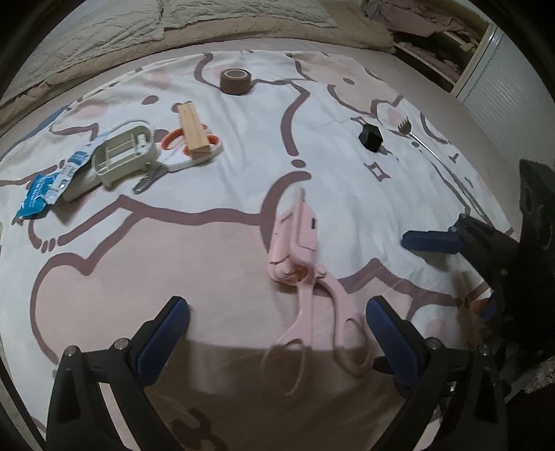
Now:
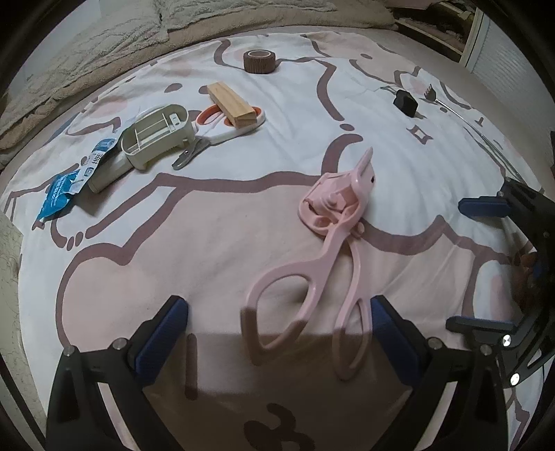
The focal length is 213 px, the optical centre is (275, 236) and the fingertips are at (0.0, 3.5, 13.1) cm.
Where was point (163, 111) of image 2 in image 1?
[133, 132]
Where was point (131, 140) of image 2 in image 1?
[102, 157]
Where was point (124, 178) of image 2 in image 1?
[93, 192]
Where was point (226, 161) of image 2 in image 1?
[178, 191]
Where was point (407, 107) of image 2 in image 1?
[371, 142]
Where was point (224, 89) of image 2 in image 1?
[191, 113]
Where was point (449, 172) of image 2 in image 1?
[402, 211]
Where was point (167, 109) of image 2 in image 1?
[136, 129]
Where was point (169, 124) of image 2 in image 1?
[136, 144]
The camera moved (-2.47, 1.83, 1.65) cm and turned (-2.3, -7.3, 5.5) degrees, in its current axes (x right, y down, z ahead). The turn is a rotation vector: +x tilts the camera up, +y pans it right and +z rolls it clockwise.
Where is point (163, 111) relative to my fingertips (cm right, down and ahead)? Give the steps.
Match in image 1: (133, 132)
Lens distortion: too large to triangulate
Depth by eye: about 14.7 cm
Right of the camera: about -10.0 cm
Down from the camera: about -11.2 cm
Offset = (right, down, depth) - fingertips = (-10.0, -11.2, 14.7) - (0.0, 3.5, 13.1) = (-10.0, -14.7, 1.6) cm
Between the fingers? no
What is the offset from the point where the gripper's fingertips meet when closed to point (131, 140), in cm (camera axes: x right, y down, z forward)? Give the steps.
Match in image 1: (102, 157)
Lens distortion: too large to triangulate
Depth by eye: about 13.7 cm
Right of the camera: about -12.4 cm
Down from the camera: about -8.3 cm
Offset = (right, down, depth) - fingertips = (-12.4, -8.3, 13.7) - (0.0, 3.5, 13.1) = (-12.4, -11.8, 0.6) cm
Between the fingers? no
